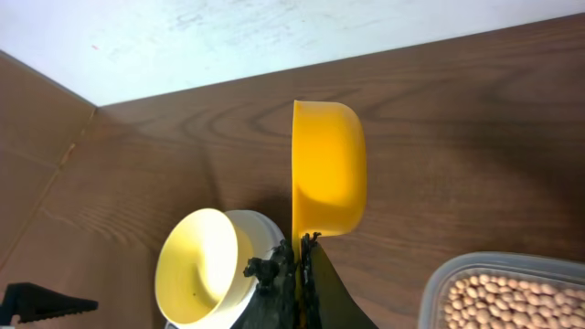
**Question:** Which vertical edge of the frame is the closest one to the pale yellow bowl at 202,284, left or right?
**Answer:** left

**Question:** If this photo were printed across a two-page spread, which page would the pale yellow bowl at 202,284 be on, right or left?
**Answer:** left

